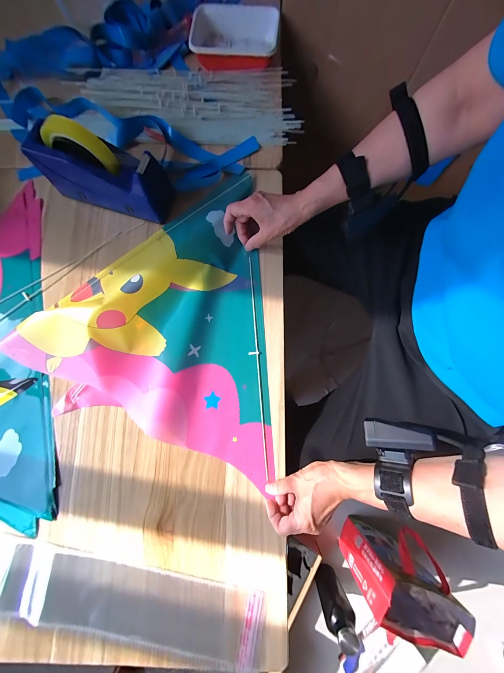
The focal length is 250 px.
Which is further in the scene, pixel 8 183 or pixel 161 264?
pixel 8 183

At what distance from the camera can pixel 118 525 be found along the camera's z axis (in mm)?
369

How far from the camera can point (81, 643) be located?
13.56 inches

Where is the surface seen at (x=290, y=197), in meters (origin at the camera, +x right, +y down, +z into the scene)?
(0.056, -0.200, 0.366)

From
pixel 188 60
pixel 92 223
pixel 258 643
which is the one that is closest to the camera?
pixel 258 643

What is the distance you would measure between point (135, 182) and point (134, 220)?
96 mm

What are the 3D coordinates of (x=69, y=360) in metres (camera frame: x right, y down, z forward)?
(-0.283, 0.037, 0.392)

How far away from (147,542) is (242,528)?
0.138 meters

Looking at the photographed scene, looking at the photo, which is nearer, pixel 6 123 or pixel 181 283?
pixel 181 283

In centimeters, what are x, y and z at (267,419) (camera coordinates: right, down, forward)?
(2.4, 13.0, 39.5)

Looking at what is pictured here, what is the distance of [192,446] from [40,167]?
514 millimetres

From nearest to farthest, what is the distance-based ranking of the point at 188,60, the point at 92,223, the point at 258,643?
the point at 258,643, the point at 92,223, the point at 188,60

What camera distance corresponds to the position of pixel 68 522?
370mm

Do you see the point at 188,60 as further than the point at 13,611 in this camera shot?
Yes

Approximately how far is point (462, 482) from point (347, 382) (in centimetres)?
23.5

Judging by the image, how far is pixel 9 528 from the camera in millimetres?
371

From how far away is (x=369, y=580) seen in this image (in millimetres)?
610

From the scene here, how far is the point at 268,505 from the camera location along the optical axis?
357 millimetres

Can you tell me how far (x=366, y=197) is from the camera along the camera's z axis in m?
0.337

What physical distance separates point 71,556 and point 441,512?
478 mm

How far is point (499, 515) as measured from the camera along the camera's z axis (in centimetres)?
21.0

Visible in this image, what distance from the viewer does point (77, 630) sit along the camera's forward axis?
349mm

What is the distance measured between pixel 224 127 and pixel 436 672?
1.519 meters
